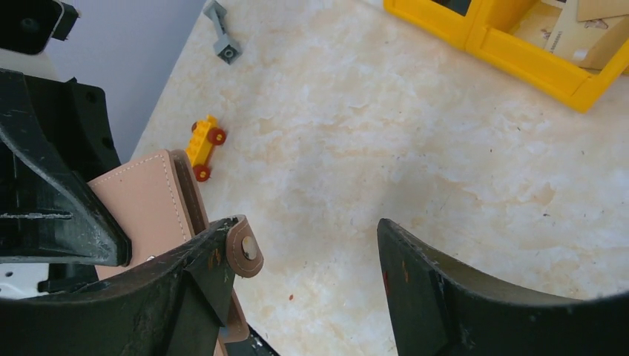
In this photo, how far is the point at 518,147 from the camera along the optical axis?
0.296m

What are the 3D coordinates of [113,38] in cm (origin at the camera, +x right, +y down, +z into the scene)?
(-39.1, -27.5, 61.5)

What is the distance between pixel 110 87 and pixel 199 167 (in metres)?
0.315

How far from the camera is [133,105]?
27.01 inches

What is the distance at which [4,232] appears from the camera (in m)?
0.170

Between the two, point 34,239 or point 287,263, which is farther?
point 287,263

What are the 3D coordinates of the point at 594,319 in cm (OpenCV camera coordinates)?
(3.4, 1.7, 3.9)

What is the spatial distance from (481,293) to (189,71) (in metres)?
0.669

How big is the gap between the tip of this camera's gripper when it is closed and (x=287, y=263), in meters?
0.264

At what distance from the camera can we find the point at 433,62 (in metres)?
0.362

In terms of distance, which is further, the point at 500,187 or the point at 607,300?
the point at 500,187

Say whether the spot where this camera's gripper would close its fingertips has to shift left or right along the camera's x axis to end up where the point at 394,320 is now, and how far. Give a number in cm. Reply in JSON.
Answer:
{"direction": "right", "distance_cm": 3.3}

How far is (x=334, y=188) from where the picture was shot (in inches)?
15.32

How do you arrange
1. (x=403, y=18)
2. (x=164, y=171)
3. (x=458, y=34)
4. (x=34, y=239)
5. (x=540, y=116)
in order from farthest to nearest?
(x=403, y=18), (x=458, y=34), (x=540, y=116), (x=34, y=239), (x=164, y=171)

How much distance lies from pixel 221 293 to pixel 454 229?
0.834 feet

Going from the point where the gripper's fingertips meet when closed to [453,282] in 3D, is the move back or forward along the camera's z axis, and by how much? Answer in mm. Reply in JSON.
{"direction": "back", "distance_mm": 73}

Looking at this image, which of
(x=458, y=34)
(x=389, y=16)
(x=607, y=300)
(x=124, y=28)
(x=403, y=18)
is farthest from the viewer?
(x=124, y=28)

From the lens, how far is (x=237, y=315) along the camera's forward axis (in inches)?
6.09

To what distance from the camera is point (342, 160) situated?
1.290 ft

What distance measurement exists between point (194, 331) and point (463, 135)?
31.1cm

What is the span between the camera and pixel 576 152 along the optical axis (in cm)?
27.2

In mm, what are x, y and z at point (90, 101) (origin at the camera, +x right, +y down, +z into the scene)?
(-143, -50, 202)

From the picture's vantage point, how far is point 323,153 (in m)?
0.411

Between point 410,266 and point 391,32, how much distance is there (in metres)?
0.377

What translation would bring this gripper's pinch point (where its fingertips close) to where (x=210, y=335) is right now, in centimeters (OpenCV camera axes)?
(-3.1, 3.1, -4.3)

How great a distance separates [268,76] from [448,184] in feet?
1.052

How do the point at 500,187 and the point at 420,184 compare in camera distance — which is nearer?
the point at 500,187
